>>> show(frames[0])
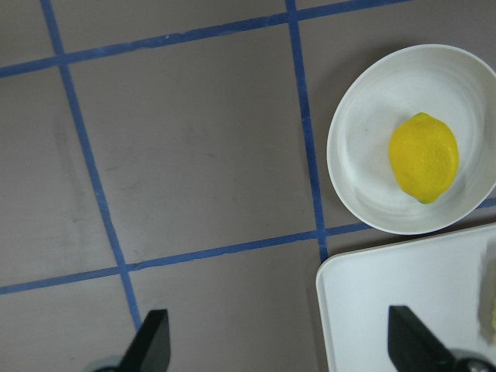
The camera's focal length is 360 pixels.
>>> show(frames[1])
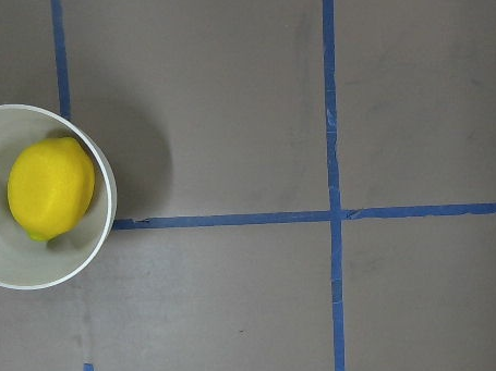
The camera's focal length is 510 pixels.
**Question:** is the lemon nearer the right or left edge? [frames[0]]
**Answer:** right

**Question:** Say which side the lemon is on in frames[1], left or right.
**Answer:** left

